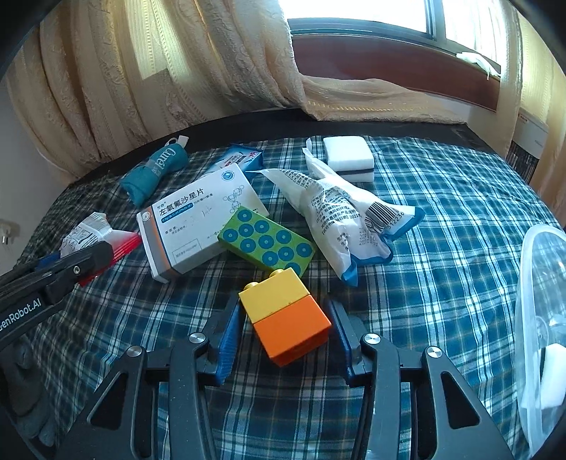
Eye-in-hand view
(1) distance camera the point at (208, 257)
In m, please.
Solution: 0.161
(2) Report the depth value at the point at (328, 105). In m, please.
Solution: 0.311
(3) So how far away from us is the point at (234, 256) in this picture (m)?
Solution: 0.165
(4) In the actual world, the point at (136, 392) is how far from the point at (234, 256) (m)?
Solution: 0.127
(5) how far is the point at (257, 277) from the point at (348, 128) in real life
In m, please.
Solution: 0.275
(6) Ranking the point at (453, 135) and the point at (136, 392) by distance from the camera, which comes out farther?
Solution: point at (453, 135)
